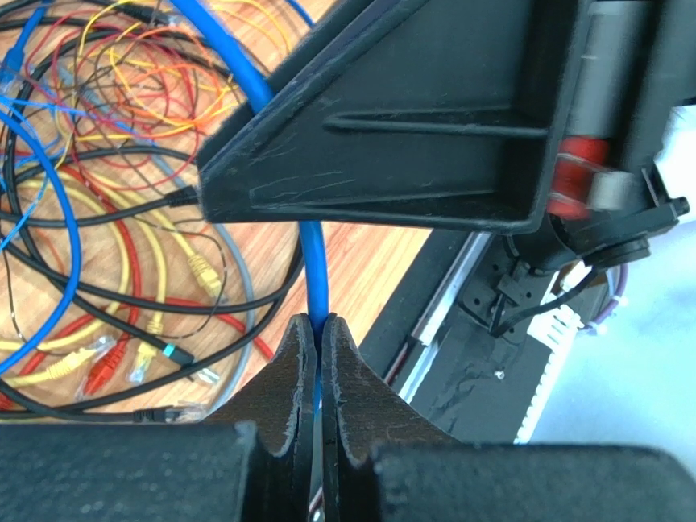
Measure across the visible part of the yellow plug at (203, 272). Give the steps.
True span ≈ 3.6 cm
Endpoints: (190, 256), (220, 294)
Apparent span = √((220 - 190)² + (294 - 256)²) = 48 px
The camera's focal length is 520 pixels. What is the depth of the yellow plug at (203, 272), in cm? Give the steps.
Distance from the camera = focal length · true span / apparent span = 520 · 3.6 / 48 = 39.0 cm
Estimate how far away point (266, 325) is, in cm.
38.4
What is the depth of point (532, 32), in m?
0.113
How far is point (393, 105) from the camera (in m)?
0.120
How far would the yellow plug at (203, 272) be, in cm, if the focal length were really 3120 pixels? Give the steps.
Distance from the camera = focal length · true span / apparent span = 3120 · 3.6 / 48 = 234.0 cm
